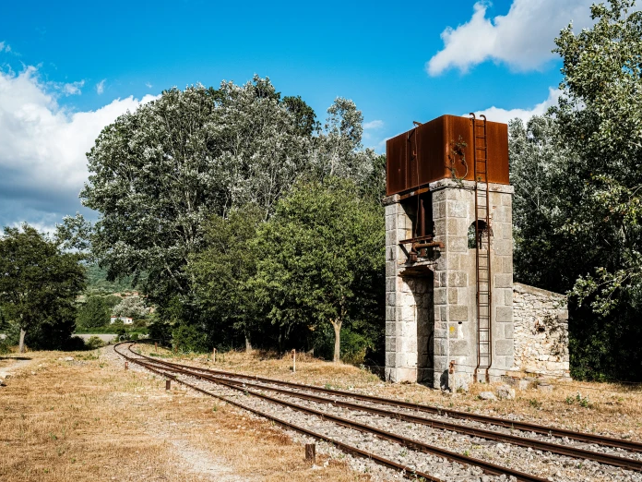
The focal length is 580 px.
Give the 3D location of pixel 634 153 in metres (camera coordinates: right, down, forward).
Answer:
(11.41, -3.18, 20.93)

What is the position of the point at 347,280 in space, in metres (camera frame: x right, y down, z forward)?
(1.31, 1.95, 28.84)

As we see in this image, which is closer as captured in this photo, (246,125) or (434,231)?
(434,231)

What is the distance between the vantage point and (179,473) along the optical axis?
9764 mm

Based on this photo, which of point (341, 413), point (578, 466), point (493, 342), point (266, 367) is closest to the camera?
point (578, 466)

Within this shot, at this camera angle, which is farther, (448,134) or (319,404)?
(448,134)

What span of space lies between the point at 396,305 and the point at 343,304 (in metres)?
7.51

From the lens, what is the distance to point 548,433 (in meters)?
12.1

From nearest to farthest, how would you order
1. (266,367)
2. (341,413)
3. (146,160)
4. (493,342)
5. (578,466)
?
(578,466) → (341,413) → (493,342) → (266,367) → (146,160)

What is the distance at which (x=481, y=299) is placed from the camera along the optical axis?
20.5 meters

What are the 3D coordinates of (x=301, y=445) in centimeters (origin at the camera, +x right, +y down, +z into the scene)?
(-40, 414, 1178)

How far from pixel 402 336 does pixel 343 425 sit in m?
9.33

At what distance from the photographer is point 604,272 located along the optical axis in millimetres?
19903

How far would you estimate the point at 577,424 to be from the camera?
1346 centimetres

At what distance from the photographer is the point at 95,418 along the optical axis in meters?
15.1

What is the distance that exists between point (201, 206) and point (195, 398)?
2765cm

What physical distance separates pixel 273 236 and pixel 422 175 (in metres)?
11.9

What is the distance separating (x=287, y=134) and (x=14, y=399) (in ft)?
116

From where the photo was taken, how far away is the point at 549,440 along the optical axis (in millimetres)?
11452

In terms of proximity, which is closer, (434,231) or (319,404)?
(319,404)

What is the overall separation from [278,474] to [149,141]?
3815cm

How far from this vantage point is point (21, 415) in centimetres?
1534

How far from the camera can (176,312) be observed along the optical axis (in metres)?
46.6
